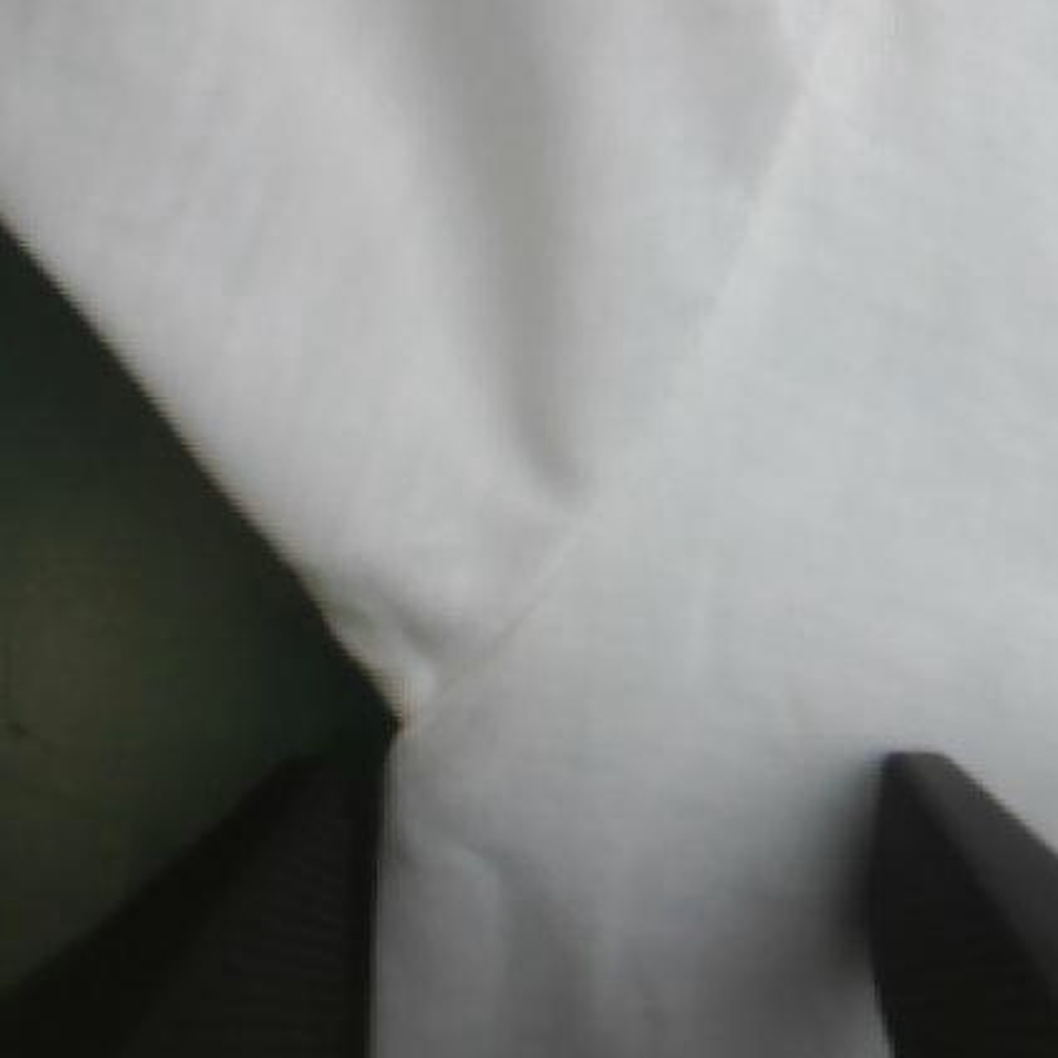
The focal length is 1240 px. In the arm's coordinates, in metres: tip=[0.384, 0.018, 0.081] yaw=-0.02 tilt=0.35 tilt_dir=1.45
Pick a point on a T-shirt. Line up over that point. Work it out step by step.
T-shirt: at (825, 403)
Where the gripper would land: (629, 842)
Offset right in the image ≈ 0.020 m
Offset up in the image ≈ 0.042 m
Image right, in the arm's axes = (cos(yaw), sin(yaw)) = (cos(-0.02), sin(-0.02)) = (1.000, -0.020)
Image up, in the arm's axes = (-sin(yaw), cos(yaw)) = (0.020, 1.000)
Move = offset right × image right + offset up × image up = 0.020 × (1.000, -0.020) + 0.042 × (0.020, 1.000) = (0.021, 0.042) m
Goal = tip + move = (0.384, 0.018) + (0.021, 0.042) = (0.405, 0.060) m
Length of the move = √(0.021² + 0.042²) = 0.047 m
Lined up to begin with (within 0.02 m)? 0.047 ≥ 0.02, so no
